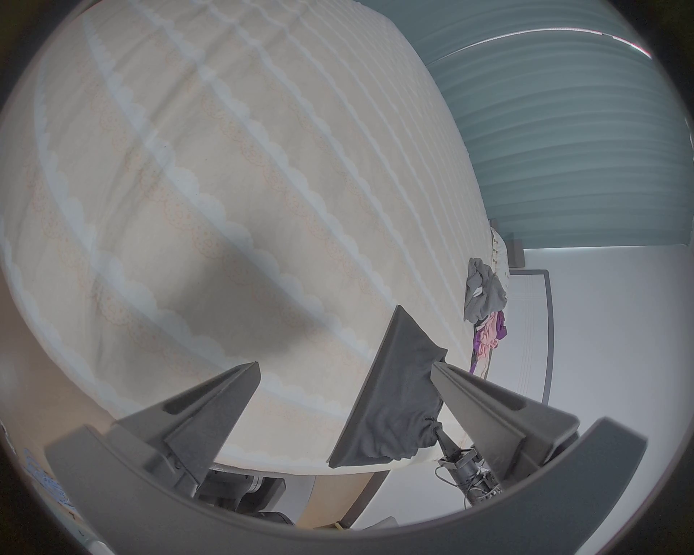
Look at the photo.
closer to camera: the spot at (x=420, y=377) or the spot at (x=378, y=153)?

spot at (x=378, y=153)

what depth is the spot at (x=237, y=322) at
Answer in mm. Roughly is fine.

125

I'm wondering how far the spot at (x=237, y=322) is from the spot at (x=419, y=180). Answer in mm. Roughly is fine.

377

